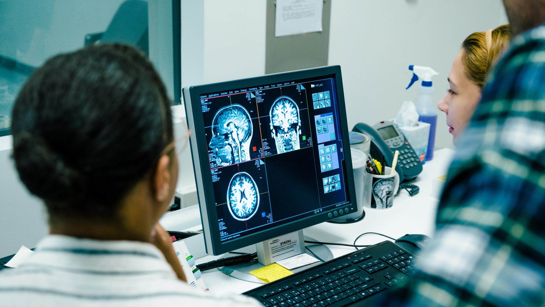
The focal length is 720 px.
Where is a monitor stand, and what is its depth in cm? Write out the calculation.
Pixel: (255, 264)
Opposite edges: (219, 270), (331, 251)
Size in pixels = sqrt((331 - 219)**2 + (270 - 251)**2) = 114 px
Real size ~ 24.0 cm
Distance = focal length * real size / size in pixels = 720 * 24.0 / 114 = 151.6 cm
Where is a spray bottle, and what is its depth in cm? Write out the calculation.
Pixel: (426, 102)
Opposite edges: (420, 66), (432, 158)
Size in pixels = sqrt((432 - 420)**2 + (158 - 66)**2) = 93 px
Real size ~ 28.6 cm
Distance = focal length * real size / size in pixels = 720 * 28.6 / 93 = 221.4 cm
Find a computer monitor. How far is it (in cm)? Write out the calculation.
Pixel: (269, 154)
Opposite edges: (215, 254), (320, 68)
Size in pixels = sqrt((320 - 215)**2 + (254 - 68)**2) = 214 px
Real size ~ 44.1 cm
Distance = focal length * real size / size in pixels = 720 * 44.1 / 214 = 148.4 cm
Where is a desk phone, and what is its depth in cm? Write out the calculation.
Pixel: (389, 146)
Opposite edges: (359, 123), (418, 174)
Size in pixels = sqrt((418 - 359)**2 + (174 - 123)**2) = 78 px
Real size ~ 21.5 cm
Distance = focal length * real size / size in pixels = 720 * 21.5 / 78 = 198.5 cm
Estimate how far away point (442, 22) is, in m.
2.815
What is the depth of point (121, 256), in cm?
101.8
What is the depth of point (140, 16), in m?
2.099
